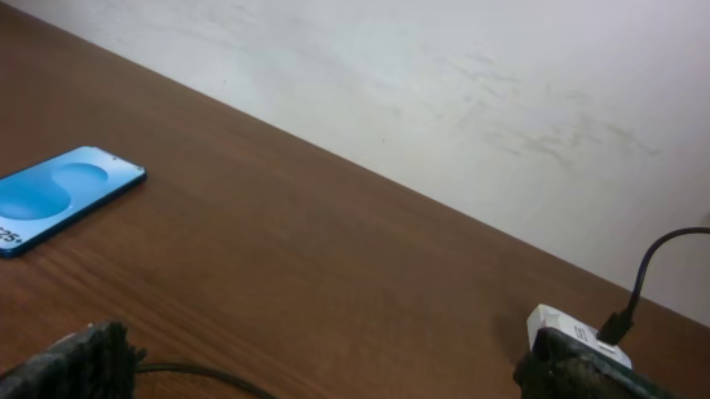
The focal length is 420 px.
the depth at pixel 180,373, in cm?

approximately 26 cm

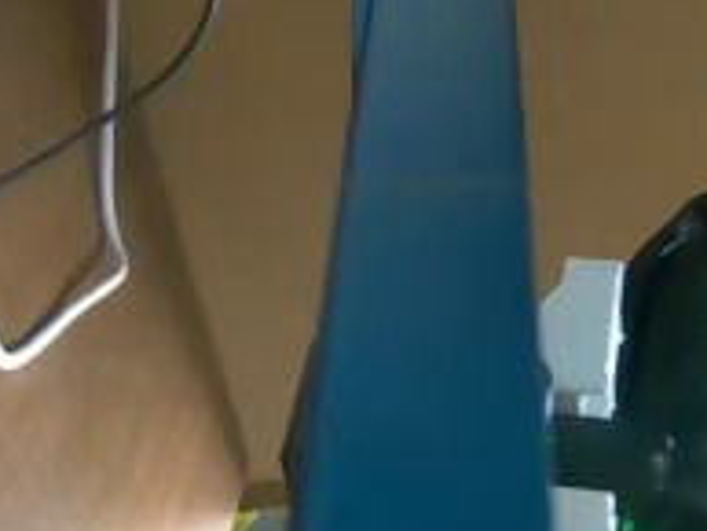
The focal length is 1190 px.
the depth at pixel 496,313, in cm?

approximately 8 cm

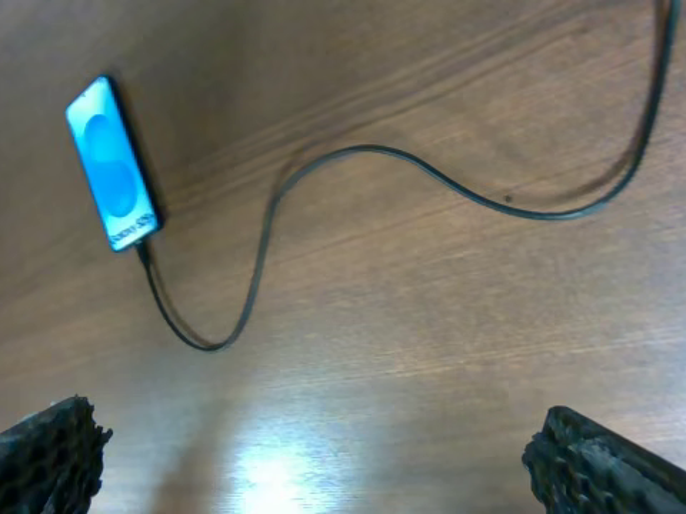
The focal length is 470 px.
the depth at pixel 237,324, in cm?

approximately 40 cm

